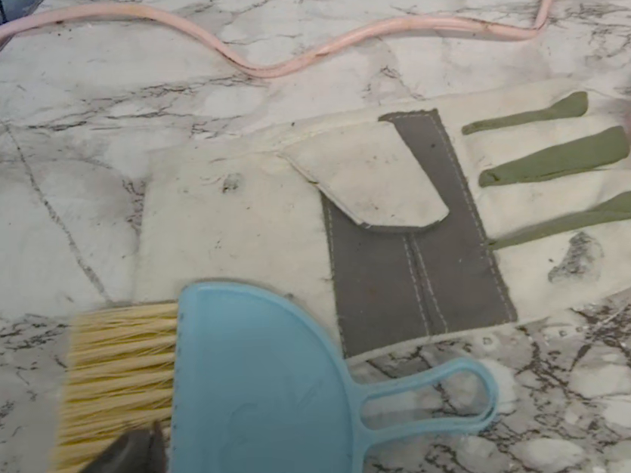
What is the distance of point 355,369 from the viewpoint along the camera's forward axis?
21.1 centimetres

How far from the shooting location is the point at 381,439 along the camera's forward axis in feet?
0.644

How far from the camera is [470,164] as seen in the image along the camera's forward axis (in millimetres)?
258

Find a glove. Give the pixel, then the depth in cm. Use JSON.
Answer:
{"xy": [395, 217], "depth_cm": 24.3}

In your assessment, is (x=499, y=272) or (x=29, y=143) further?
(x=29, y=143)

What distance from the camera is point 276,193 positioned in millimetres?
260

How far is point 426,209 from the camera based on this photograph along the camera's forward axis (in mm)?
244

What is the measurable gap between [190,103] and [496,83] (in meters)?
0.189

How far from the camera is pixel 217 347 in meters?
0.213

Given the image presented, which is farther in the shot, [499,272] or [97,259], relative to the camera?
[97,259]

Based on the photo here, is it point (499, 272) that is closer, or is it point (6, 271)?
point (499, 272)

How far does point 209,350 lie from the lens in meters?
0.213

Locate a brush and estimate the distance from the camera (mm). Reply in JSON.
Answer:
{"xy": [112, 381], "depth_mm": 208}

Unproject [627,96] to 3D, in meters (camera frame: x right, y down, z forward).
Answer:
(0.199, -0.082, 0.288)

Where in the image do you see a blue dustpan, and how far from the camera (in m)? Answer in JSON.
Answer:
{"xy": [264, 444], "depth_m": 0.196}

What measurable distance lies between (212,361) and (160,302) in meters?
0.038

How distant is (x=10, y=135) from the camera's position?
1.000 ft

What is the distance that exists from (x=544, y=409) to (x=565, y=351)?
0.026 m

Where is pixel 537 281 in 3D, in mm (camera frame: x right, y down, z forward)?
(100, 19, 218)

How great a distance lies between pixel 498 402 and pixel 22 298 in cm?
20.4
